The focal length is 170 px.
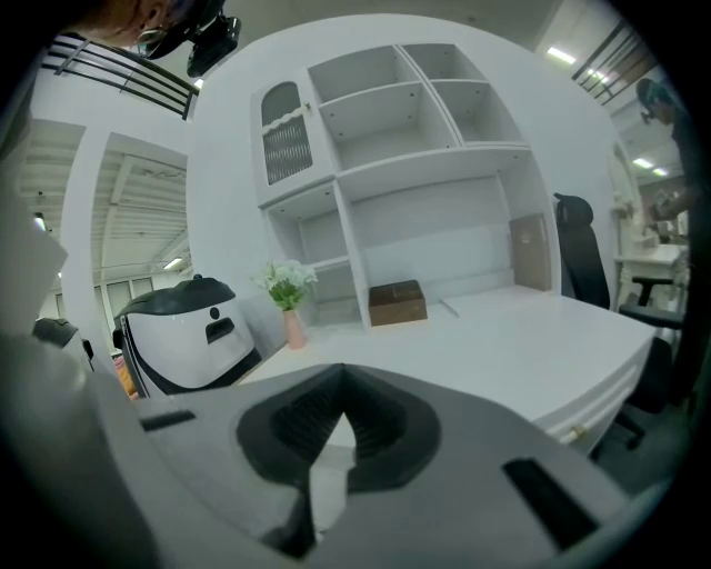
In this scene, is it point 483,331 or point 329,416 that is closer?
point 329,416

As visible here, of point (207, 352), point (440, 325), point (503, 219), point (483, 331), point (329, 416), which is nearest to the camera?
point (329, 416)

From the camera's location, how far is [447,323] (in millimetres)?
439

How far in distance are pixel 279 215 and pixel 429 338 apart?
0.652m

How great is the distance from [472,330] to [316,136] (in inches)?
28.90

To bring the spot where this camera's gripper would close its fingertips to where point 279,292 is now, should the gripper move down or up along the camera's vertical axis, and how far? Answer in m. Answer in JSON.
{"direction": "up", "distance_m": 0.028}

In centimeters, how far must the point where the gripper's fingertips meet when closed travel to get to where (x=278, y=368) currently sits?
38.5

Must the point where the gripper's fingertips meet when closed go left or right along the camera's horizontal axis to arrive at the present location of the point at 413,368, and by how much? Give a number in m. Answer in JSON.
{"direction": "right", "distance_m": 0.127}

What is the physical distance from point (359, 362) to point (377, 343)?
0.091m

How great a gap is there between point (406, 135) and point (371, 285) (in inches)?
27.39

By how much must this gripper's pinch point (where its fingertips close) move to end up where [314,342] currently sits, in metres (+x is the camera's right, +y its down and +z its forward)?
(-0.114, 0.138, 0.417)

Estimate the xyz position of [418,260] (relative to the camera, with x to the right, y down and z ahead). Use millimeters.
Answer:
(275, -98, 666)

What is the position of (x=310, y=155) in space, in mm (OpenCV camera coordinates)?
(-132, -411, 449)

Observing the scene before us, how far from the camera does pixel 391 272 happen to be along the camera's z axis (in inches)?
27.46

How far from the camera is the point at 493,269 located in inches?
23.39

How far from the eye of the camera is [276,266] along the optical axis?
0.430 m

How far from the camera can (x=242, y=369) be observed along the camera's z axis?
63.6cm

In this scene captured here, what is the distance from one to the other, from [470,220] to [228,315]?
44.42 inches

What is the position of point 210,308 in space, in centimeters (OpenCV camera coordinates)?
(-58.0, 9.9, 56.6)

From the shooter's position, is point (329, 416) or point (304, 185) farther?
point (304, 185)

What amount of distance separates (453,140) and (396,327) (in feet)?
2.001

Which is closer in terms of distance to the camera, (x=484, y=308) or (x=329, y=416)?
(x=329, y=416)

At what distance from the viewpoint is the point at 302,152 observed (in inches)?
17.83

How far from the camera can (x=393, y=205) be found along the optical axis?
2.133ft

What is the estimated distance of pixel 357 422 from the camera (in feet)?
0.293

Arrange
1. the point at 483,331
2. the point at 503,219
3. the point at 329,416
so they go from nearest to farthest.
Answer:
the point at 329,416 → the point at 483,331 → the point at 503,219

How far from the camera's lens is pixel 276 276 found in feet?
1.399
